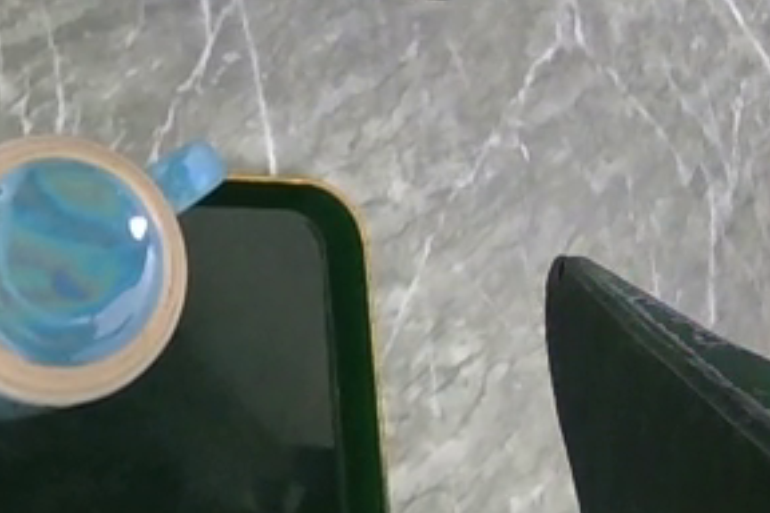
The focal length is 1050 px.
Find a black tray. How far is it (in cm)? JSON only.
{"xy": [212, 495], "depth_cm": 43.9}
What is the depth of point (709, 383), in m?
0.094
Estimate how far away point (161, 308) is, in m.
0.328
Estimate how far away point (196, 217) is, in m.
0.468
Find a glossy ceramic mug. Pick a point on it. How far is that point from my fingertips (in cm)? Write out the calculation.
Where the fingertips would meet: at (246, 272), depth ≈ 14.9 cm
Glossy ceramic mug: at (62, 236), depth ≈ 32.4 cm
Forward = object depth - fingertip depth = 32.4 - 14.9 = 17.5 cm
Right of the fingertips ≈ -6.4 cm
Down from the fingertips ≈ 1.0 cm
Straight-line distance = √(forward² + right² + down²) = √(17.5² + (-6.4)² + 1.0²) = 18.7 cm
